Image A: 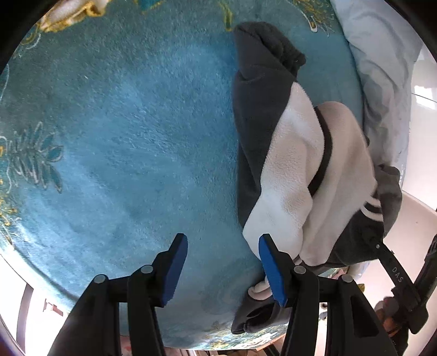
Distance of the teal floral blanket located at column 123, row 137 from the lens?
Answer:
125 millimetres
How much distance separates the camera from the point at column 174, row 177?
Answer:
158 millimetres
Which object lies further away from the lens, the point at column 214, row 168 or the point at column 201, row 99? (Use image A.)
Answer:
the point at column 214, row 168
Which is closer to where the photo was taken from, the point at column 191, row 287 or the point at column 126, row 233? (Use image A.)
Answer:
the point at column 126, row 233
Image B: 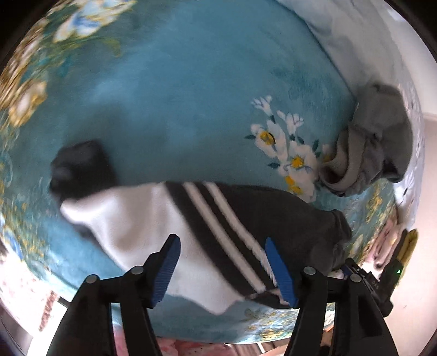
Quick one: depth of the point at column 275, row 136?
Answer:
214 millimetres
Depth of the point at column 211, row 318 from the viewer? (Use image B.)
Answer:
294 millimetres
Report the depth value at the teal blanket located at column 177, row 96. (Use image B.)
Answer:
170 millimetres
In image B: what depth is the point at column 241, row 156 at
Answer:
210 millimetres
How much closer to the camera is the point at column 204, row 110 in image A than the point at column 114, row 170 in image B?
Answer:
30 millimetres
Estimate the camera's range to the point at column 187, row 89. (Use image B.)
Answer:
170 millimetres
